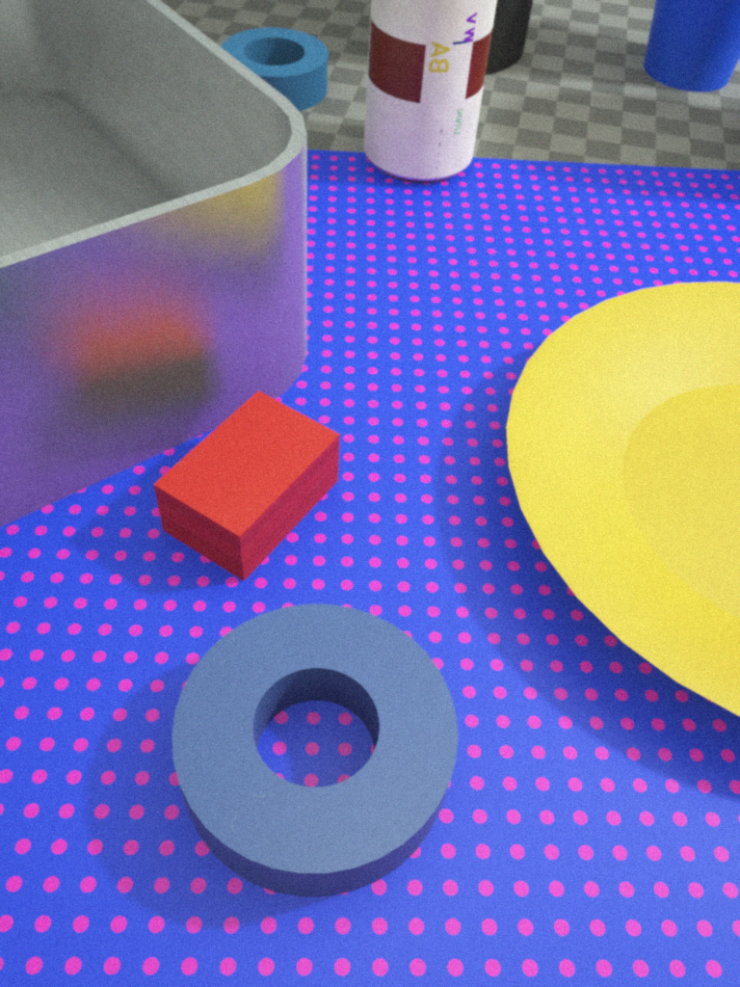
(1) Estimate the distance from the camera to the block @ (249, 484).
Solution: 26.6 cm
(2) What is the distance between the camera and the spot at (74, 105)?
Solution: 43.7 cm
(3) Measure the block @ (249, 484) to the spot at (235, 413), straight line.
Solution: 3.1 cm
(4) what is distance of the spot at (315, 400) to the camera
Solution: 32.3 cm
